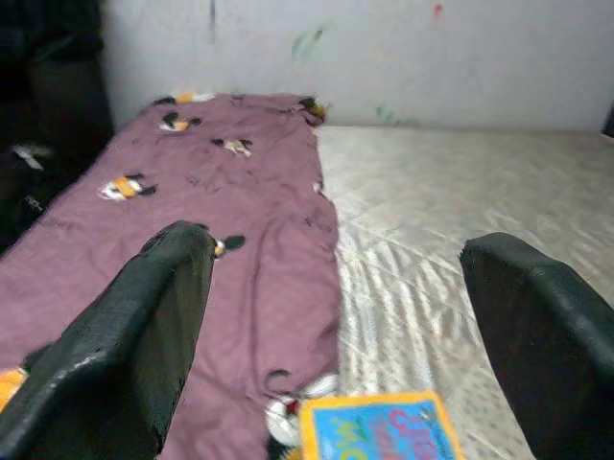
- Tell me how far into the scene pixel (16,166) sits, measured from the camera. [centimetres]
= 103.4
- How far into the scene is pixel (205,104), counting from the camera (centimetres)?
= 129.4
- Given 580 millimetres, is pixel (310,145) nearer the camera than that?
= No.
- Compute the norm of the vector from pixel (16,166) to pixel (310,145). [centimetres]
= 78.5
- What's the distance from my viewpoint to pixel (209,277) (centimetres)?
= 10.0
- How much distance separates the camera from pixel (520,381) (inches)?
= 3.1
